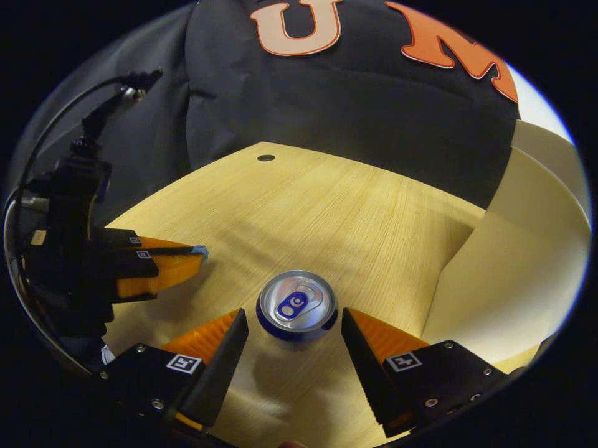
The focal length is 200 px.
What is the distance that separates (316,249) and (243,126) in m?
0.541

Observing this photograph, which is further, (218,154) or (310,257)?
(218,154)

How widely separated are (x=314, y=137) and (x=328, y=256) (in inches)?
15.94

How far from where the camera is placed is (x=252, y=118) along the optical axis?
1.776ft

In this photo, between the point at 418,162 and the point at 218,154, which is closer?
the point at 418,162

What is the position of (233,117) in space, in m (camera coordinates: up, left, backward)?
(0.410, 0.215, -0.558)

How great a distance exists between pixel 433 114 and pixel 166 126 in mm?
817

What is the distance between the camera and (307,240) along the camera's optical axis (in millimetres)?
312

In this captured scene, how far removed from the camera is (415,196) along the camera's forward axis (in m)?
0.408

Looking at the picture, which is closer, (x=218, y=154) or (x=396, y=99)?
(x=396, y=99)

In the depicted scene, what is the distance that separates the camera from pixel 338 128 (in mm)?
470

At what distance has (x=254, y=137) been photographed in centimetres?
59.6

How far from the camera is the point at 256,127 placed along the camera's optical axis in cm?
56.5

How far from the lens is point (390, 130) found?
409 millimetres

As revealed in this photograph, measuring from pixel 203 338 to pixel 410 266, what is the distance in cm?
29.6

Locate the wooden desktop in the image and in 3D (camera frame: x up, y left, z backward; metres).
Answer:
(327, 211), at (0.025, -0.052, -0.364)

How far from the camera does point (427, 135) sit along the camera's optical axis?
36.7 centimetres

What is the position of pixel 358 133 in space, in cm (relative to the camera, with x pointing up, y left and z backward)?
(27.1, -15.8, -45.8)
